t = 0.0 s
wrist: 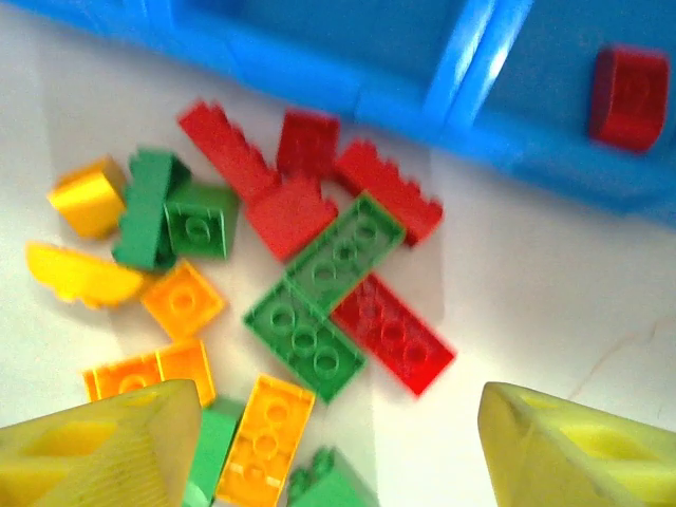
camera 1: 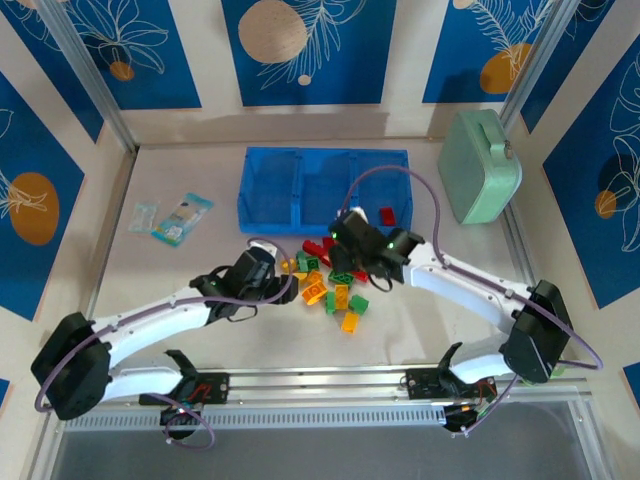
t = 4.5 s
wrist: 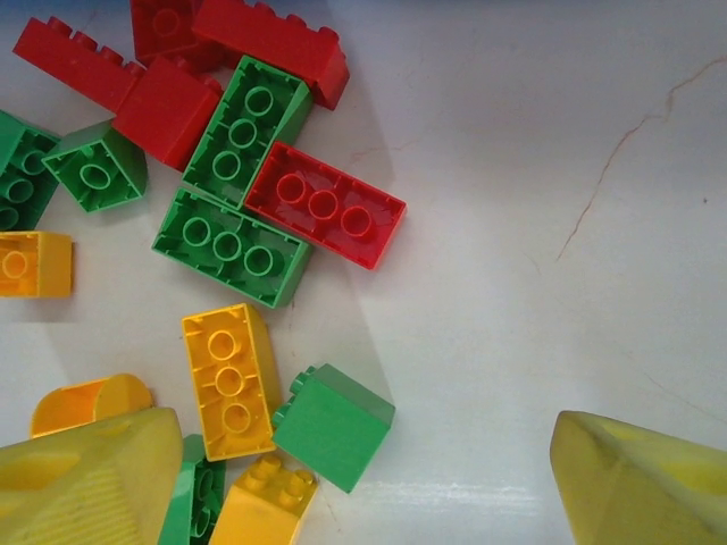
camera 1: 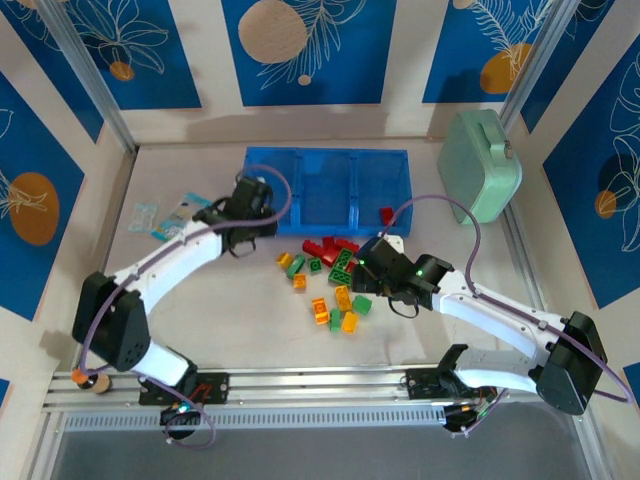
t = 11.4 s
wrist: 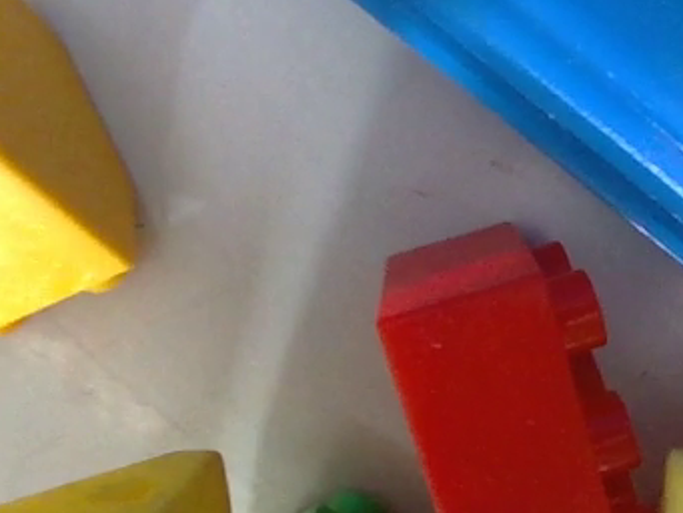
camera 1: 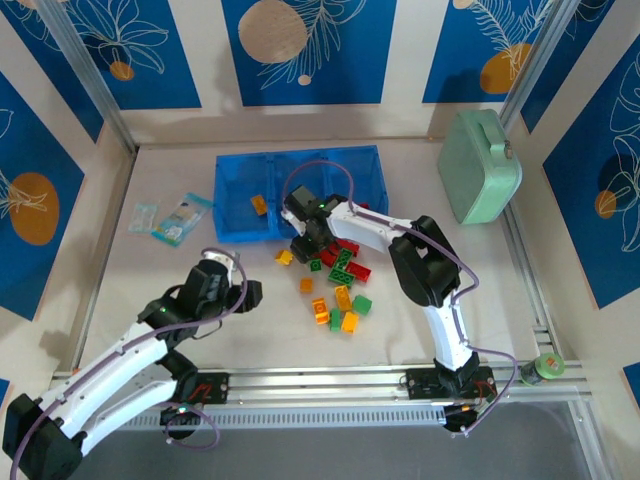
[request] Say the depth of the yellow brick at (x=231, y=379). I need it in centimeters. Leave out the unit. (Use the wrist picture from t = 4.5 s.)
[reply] 19.8
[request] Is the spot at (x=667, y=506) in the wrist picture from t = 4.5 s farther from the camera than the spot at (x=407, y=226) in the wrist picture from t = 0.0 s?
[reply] no
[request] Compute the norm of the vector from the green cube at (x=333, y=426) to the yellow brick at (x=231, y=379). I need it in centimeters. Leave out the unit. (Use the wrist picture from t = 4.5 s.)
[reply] 5.3
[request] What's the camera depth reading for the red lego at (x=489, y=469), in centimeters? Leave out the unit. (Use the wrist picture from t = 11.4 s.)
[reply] 8.9
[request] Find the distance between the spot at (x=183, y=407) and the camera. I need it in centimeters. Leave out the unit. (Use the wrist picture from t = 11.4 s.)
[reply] 12.5
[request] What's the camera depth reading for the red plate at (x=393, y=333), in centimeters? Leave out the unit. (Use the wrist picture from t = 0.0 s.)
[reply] 22.0
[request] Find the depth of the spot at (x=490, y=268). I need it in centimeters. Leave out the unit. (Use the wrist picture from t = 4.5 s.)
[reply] 20.0
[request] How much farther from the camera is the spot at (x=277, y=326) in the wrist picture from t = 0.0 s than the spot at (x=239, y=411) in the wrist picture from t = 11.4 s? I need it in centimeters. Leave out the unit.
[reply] 9.5
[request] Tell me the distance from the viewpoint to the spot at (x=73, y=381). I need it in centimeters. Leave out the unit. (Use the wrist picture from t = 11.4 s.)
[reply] 12.6
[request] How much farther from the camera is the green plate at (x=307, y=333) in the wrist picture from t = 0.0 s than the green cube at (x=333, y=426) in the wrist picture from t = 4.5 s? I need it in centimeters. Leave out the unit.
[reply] 4.4
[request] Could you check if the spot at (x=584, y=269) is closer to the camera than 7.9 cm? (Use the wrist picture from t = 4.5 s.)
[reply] no
